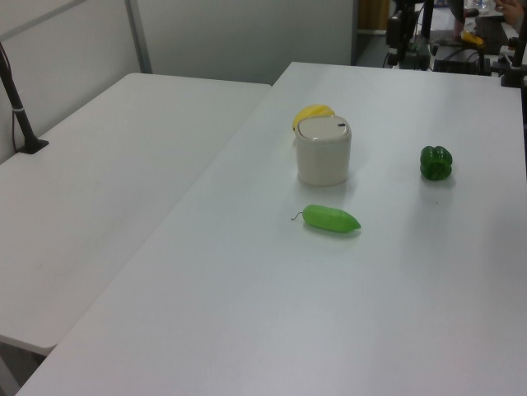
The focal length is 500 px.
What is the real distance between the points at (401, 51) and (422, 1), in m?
0.121
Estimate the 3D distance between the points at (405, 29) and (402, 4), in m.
0.051
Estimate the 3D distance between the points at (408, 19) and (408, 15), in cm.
0.9
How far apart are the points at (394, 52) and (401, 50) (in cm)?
5.7
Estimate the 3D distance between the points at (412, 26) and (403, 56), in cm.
6.6
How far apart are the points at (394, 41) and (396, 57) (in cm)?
4.2
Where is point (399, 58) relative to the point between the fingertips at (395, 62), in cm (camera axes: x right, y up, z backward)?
1.3, 1.1, -1.4
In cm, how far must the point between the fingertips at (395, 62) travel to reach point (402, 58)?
2.3
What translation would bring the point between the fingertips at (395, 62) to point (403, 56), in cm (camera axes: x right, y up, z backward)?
1.8, 1.5, -0.8
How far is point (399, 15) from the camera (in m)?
1.003
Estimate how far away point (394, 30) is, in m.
1.005
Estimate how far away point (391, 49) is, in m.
1.050
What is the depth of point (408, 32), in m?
1.069
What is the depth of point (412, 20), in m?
1.047
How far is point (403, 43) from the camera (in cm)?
108.9
